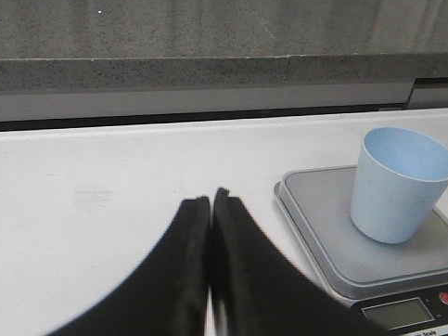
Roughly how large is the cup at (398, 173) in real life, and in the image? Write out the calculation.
Physical size ≈ 10.1 cm
Edge pixels: (362, 231), (423, 134)
Apparent size = √((423 - 362)² + (231 - 134)²) = 115 px
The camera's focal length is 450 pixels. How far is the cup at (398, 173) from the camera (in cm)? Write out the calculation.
Depth = focal length · physical size / apparent size = 450 · 10.1 / 115 = 39.5 cm
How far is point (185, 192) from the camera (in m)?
0.494
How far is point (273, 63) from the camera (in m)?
0.585
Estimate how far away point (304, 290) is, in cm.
7.5
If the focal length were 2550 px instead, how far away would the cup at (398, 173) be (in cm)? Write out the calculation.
Depth = focal length · physical size / apparent size = 2550 · 10.1 / 115 = 224.0 cm
